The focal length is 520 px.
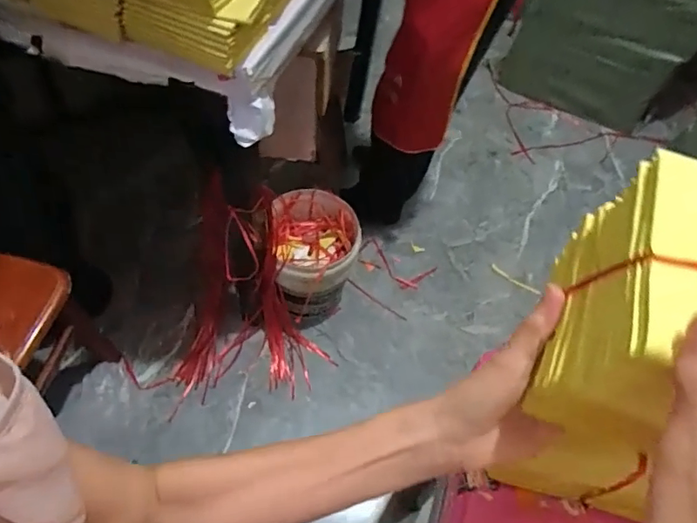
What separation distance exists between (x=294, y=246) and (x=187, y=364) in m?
0.404

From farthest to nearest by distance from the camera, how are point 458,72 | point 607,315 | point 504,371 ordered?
point 458,72 > point 504,371 > point 607,315

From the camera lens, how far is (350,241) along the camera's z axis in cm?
131.8

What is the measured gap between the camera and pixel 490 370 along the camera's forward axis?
33.8 centimetres

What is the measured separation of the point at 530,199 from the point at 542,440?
4.626 ft

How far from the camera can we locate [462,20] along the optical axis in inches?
39.94

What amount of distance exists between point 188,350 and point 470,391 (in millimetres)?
1094

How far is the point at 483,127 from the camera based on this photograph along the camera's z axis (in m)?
1.867

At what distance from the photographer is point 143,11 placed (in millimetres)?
667

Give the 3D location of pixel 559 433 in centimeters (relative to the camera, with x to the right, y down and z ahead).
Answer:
(14.2, 11.7, 36.5)

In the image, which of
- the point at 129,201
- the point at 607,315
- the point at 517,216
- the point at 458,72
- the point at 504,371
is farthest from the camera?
the point at 517,216

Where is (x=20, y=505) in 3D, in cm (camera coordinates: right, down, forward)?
(-14.2, 10.6, 21.7)

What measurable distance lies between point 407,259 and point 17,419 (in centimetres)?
136.4

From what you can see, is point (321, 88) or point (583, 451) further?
point (321, 88)

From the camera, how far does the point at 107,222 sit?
146.8 centimetres

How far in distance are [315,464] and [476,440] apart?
0.108m

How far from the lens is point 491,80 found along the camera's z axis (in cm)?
205.8

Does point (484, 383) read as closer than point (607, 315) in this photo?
No

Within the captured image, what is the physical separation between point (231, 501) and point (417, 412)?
0.146 metres

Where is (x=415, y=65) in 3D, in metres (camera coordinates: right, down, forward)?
(0.145, -0.429, 1.146)

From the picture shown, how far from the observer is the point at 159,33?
680 millimetres

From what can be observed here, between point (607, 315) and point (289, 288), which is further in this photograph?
point (289, 288)

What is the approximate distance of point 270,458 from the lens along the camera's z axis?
367 mm
